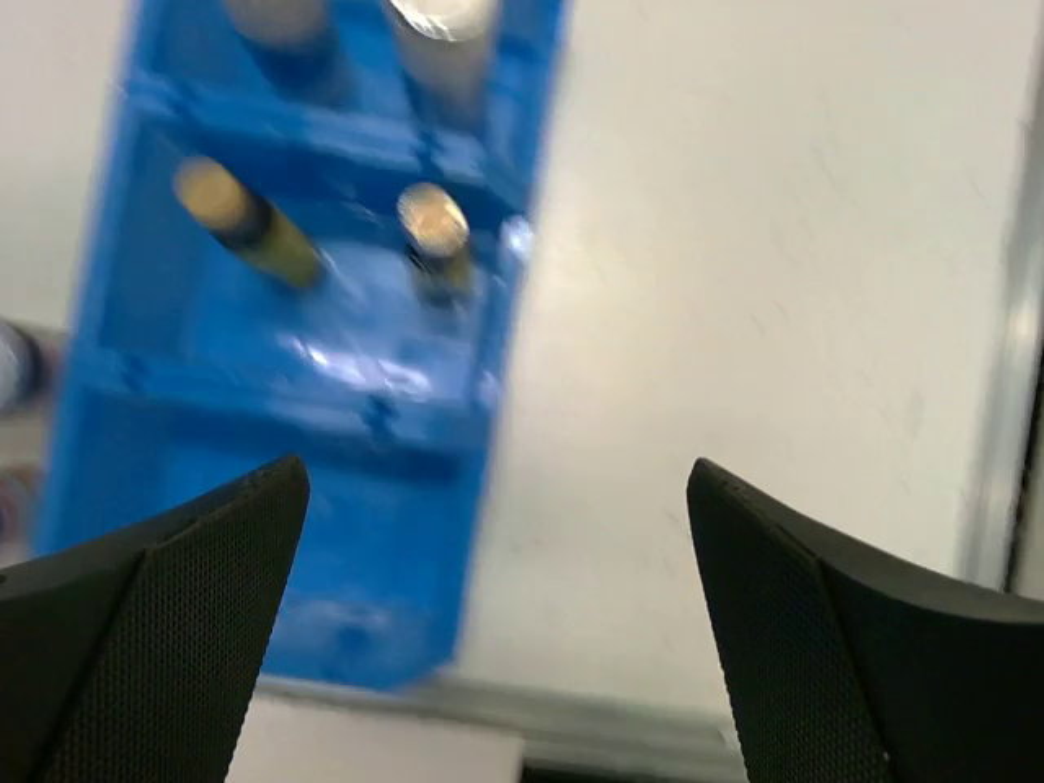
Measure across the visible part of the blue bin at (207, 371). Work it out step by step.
Actual span ~ 24.3 cm
Edge pixels: (84, 274), (504, 354)
Span in pixels = sqrt((504 - 84)**2 + (354 - 274)**2) = 428 px
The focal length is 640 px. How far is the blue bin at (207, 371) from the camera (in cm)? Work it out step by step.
Distance = focal length * actual span / span in pixels = 640 * 24.3 / 428 = 36.3 cm
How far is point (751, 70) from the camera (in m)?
0.48
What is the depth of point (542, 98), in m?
0.42
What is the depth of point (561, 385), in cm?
47.1
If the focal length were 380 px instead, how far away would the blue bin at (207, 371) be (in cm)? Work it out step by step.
Distance = focal length * actual span / span in pixels = 380 * 24.3 / 428 = 21.6 cm
